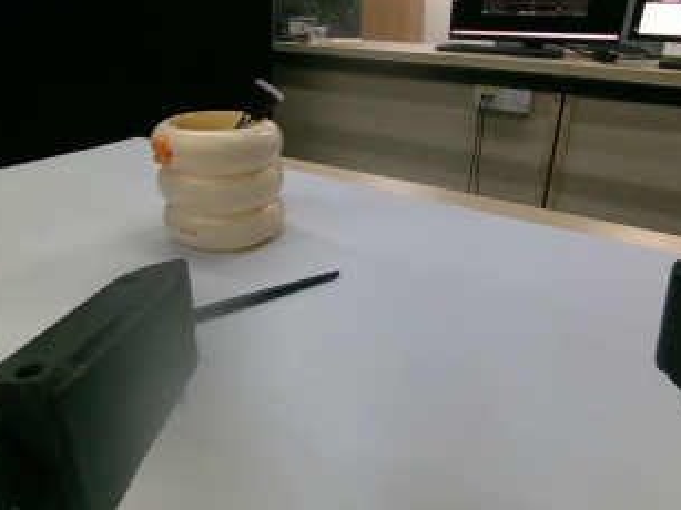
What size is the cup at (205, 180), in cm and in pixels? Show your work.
Actual size ≈ 9.6 cm
Opposite edges: (157, 182), (281, 178)
Size in pixels = √((281 − 157)² + (182 − 178)²) = 124 px
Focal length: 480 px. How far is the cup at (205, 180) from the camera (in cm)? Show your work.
Depth = focal length × actual size ÷ size in pixels = 480 × 9.6 ÷ 124 = 37.2 cm
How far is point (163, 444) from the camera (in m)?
0.221
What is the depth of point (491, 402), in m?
0.252
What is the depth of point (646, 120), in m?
1.367
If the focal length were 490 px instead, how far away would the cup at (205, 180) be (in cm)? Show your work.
Depth = focal length × actual size ÷ size in pixels = 490 × 9.6 ÷ 124 = 37.9 cm
